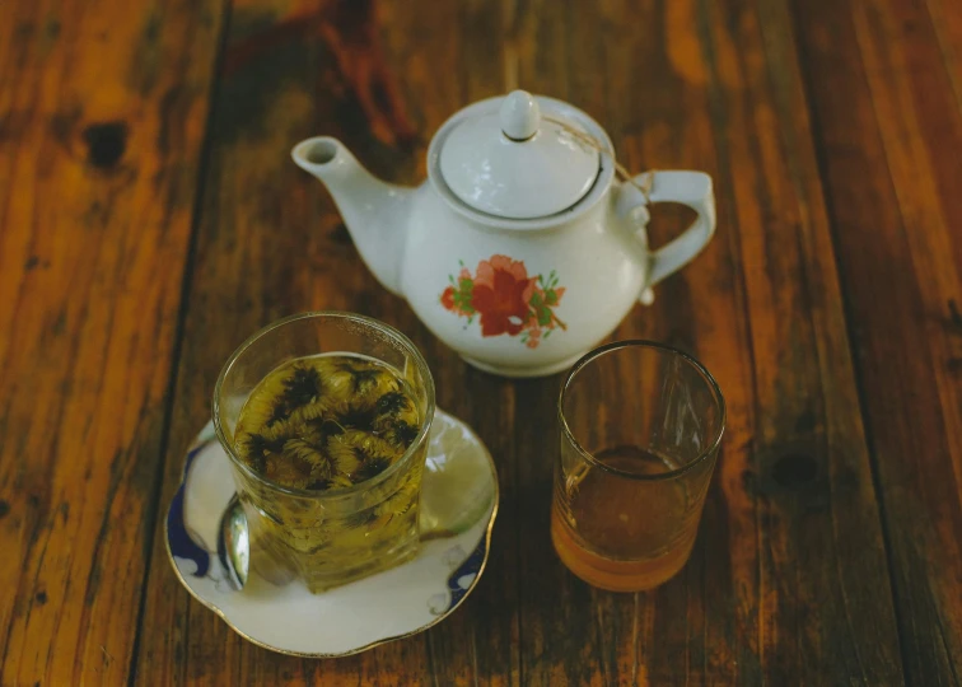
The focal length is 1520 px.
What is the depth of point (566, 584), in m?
0.66
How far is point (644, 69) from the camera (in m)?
0.84
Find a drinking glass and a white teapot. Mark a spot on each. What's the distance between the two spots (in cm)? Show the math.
Drinking glass: at (339, 513), depth: about 59.4 cm
White teapot: at (513, 232), depth: about 64.0 cm
Difference across the image: about 13.3 cm
Depth difference = 64.0 - 59.4 = 4.6 cm
Distance = sqrt(difference across the image^2 + depth difference^2) = sqrt(13.3^2 + 4.6^2) = 14.1 cm
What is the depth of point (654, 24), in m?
0.86
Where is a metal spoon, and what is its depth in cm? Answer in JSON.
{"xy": [234, 543], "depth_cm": 65.4}
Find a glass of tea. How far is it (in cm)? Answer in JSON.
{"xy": [328, 444], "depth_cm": 60.7}
